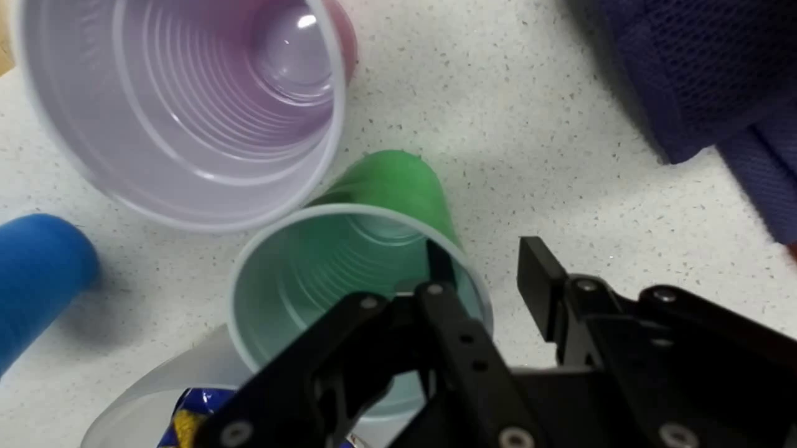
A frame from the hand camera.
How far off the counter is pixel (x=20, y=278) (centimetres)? 6.0
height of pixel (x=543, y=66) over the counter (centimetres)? 0.0
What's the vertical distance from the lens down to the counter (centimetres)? 24.8
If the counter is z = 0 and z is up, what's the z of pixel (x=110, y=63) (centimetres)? 10.1
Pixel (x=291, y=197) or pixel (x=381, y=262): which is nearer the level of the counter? pixel (x=381, y=262)
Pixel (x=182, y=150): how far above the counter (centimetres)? 9.3
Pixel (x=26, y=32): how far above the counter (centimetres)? 12.5
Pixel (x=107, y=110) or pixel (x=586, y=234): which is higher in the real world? pixel (x=107, y=110)
